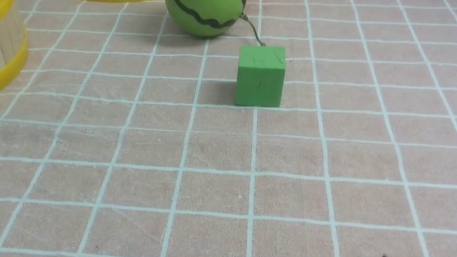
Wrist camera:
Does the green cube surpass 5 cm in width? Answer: No.
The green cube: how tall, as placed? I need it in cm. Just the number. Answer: 3.3
